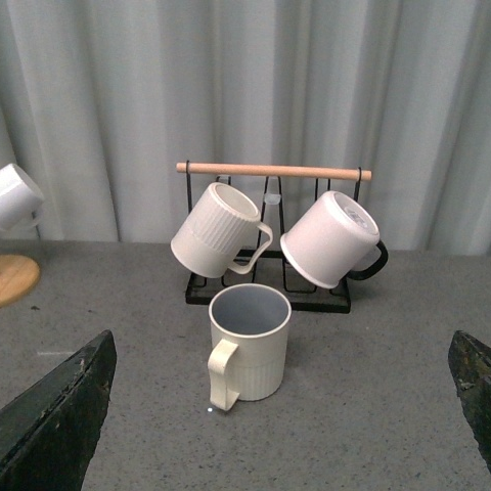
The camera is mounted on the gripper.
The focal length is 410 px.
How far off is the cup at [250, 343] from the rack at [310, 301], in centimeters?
20.9 centimeters

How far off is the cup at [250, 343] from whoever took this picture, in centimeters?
37.8 centimeters

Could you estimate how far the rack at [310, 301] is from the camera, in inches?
22.3 inches

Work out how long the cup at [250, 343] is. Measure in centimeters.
12.1 centimeters

